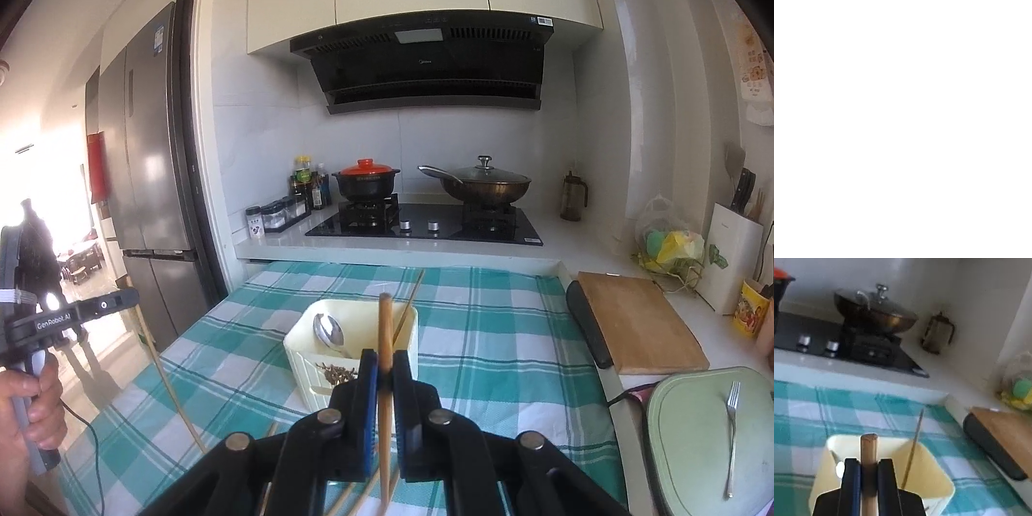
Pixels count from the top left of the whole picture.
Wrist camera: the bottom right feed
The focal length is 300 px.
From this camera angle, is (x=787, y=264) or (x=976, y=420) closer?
(x=976, y=420)

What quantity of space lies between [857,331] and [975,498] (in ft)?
2.213

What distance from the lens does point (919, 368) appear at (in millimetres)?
1051

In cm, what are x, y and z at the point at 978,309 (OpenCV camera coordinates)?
(32.7, -32.8, 121.5)

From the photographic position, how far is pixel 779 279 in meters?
0.832

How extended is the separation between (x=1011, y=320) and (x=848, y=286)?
69.4cm

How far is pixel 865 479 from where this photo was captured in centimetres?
11.0

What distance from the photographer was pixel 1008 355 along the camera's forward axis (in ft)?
3.589

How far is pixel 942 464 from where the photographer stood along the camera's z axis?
0.660 meters

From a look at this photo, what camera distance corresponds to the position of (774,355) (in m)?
0.726

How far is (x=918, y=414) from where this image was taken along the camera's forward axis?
0.852m

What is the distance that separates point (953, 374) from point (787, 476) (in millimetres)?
850

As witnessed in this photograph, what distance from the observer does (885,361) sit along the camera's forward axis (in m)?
0.990

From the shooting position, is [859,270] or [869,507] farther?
[859,270]

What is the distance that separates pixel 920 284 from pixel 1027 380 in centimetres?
68.3

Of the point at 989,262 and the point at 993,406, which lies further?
the point at 989,262

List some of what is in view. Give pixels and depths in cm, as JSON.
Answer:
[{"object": "cream utensil bin", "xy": [938, 488], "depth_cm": 40.7}]

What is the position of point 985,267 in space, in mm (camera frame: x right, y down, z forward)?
(370, -512, 1196)
